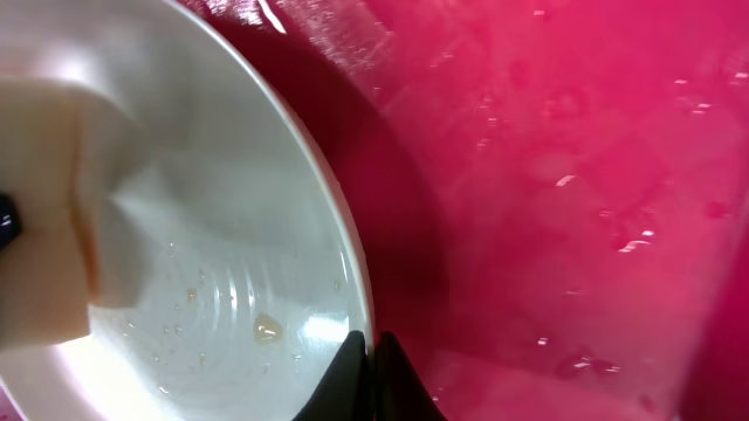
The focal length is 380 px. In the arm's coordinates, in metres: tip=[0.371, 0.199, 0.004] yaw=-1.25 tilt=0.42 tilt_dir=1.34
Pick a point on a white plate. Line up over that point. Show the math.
White plate: at (229, 247)
Where the gripper would land: (386, 325)
Offset right in the picture ≈ -0.047 m
Offset up in the picture ≈ 0.019 m
Picture right, in the arm's axes = (cos(yaw), sin(yaw)) = (cos(-1.25), sin(-1.25)) = (0.315, -0.949)
Picture up, in the arm's axes = (-sin(yaw), cos(yaw)) = (0.949, 0.315)
Move = offset right × picture right + offset up × picture up = -0.047 × (0.315, -0.949) + 0.019 × (0.949, 0.315) = (0.003, 0.051) m
Target = tip + move = (0.371, 0.199) + (0.003, 0.051) = (0.374, 0.250) m
Distance to move = √(0.003² + 0.051²) = 0.051 m
Lined up to begin with (within 0.02 m)? 0.051 ≥ 0.02, so no
